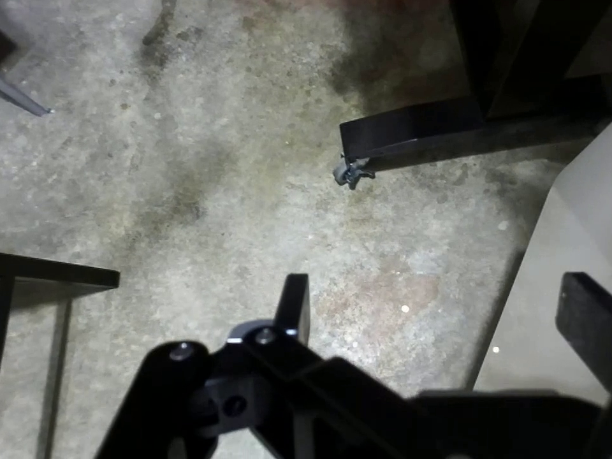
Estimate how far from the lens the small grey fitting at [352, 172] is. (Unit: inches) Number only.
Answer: 37.7
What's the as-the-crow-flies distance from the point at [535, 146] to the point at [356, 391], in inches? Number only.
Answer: 39.8
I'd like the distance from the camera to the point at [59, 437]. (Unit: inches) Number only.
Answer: 38.2
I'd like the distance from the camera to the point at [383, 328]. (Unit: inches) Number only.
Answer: 35.7
